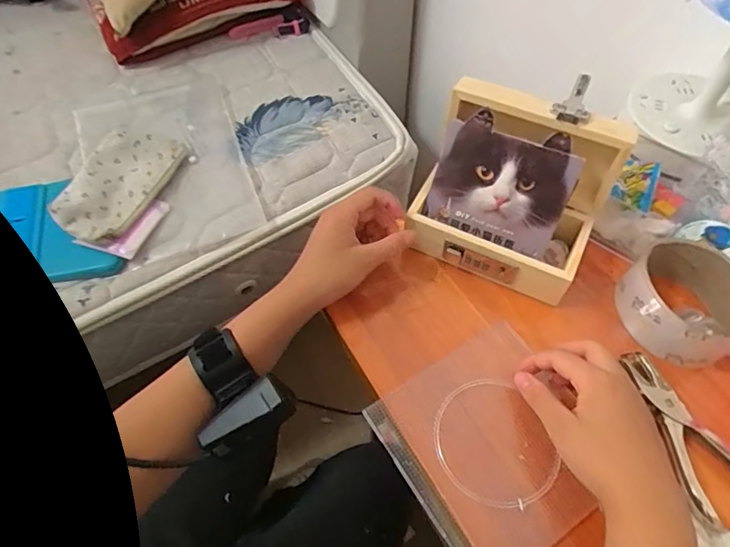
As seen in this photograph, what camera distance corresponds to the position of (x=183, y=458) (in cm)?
35.0

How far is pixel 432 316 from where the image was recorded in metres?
0.407

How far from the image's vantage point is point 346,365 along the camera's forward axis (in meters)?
1.097

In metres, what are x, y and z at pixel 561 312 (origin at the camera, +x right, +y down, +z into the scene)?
(0.168, 0.034, 0.405)

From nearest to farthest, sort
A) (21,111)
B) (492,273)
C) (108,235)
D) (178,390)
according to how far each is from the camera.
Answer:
(178,390) → (492,273) → (108,235) → (21,111)

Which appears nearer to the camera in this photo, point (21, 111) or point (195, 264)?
point (195, 264)

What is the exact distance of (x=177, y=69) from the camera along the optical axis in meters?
0.885

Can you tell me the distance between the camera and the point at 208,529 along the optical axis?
20.92 inches

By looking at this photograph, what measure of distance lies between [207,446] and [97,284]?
1.302 feet

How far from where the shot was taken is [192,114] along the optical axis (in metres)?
0.782

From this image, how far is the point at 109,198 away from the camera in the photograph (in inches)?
26.30

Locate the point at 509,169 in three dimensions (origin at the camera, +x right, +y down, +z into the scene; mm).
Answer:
(116, -83, 381)

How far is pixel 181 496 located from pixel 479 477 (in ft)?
1.243

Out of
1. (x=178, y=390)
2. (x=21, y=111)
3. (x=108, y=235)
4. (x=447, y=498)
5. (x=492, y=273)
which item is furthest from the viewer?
(x=21, y=111)

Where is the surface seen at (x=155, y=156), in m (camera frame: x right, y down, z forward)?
(-0.316, -0.176, 0.723)

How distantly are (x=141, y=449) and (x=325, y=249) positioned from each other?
0.199 meters

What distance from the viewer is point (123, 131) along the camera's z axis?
716 mm

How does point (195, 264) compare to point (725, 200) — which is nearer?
point (725, 200)

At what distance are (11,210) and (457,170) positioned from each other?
63.9 cm

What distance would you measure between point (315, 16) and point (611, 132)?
772 mm

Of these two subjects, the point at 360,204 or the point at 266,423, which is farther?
the point at 360,204

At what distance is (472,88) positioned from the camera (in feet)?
1.258

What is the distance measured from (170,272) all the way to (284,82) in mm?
425
